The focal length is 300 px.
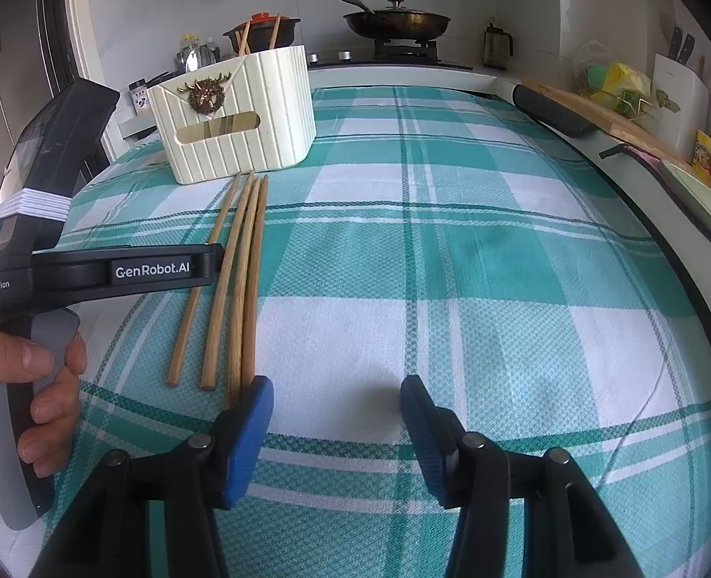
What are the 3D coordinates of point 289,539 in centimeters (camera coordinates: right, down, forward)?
(-2.3, 9.2, 8.1)

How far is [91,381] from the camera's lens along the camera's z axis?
0.405 ft

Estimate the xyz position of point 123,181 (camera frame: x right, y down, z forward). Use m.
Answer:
(-0.354, -0.173, 0.346)

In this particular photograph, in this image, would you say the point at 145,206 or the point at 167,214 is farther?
the point at 145,206

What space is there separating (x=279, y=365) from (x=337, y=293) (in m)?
0.050

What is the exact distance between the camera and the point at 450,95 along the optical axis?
0.528 meters

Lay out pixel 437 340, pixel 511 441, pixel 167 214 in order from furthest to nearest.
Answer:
1. pixel 167 214
2. pixel 437 340
3. pixel 511 441

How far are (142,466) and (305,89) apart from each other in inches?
13.93

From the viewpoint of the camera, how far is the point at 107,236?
23.8 cm

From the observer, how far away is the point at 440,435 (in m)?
0.077

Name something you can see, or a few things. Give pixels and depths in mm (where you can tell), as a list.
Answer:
- counter (488,75): 525 mm
- knife block (676,83)
- dark pan (398,23)

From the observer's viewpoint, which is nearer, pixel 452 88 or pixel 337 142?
pixel 337 142

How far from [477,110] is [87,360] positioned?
63.0 centimetres

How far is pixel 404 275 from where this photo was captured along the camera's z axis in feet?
0.561

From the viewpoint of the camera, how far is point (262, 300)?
0.164m

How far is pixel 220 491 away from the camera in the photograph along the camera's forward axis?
56mm

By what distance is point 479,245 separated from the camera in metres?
0.186

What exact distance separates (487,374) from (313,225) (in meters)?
0.150
